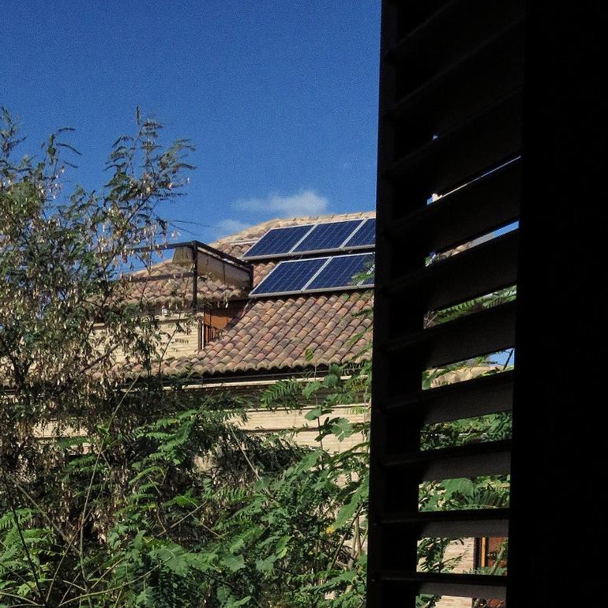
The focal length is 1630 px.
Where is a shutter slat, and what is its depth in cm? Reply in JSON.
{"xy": [453, 461], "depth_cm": 427.9}
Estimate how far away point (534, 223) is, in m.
4.129
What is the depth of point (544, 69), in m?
4.132
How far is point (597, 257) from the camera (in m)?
4.104
